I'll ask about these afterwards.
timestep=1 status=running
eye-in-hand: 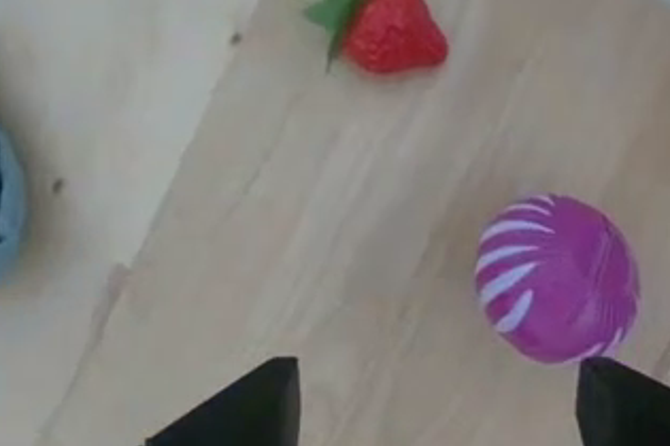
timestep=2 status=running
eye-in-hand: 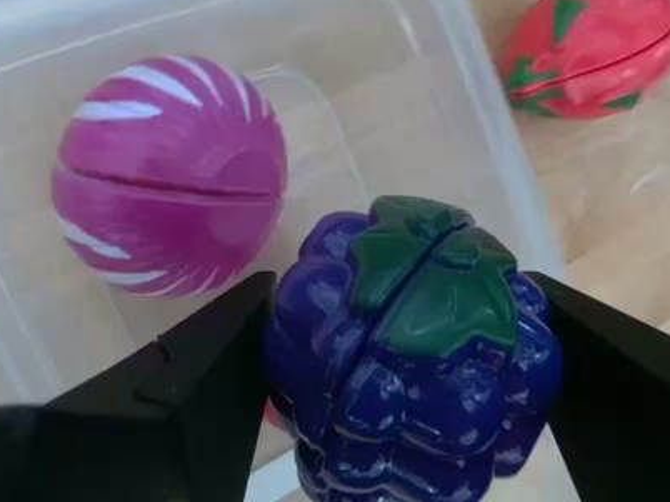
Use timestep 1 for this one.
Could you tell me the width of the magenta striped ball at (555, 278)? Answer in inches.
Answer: 1.9in
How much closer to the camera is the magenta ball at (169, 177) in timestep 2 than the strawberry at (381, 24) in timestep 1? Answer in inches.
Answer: 4.3in
